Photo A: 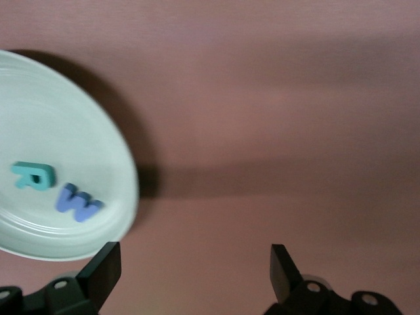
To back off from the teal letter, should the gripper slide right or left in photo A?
right
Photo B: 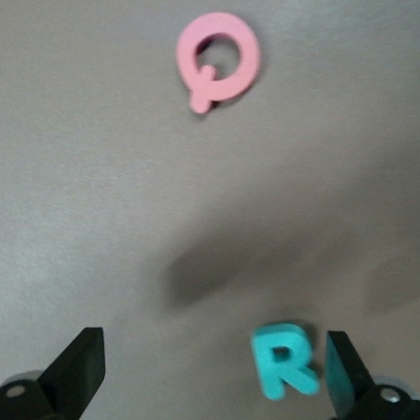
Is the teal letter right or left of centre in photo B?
right
